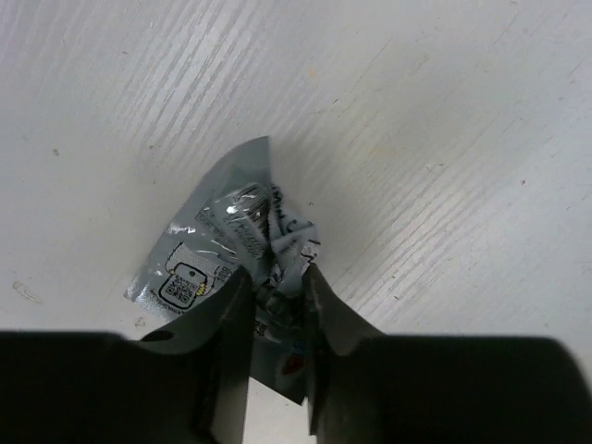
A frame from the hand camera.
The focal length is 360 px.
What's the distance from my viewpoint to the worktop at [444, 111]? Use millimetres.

135 millimetres.

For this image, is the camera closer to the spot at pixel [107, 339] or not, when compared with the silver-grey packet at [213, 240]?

Yes.

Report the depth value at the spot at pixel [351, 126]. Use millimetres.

137 millimetres.

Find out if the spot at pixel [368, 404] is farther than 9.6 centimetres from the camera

No.

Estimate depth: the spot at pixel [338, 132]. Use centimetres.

13.8 centimetres.

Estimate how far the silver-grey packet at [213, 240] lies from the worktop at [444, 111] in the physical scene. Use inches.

4.0 inches.

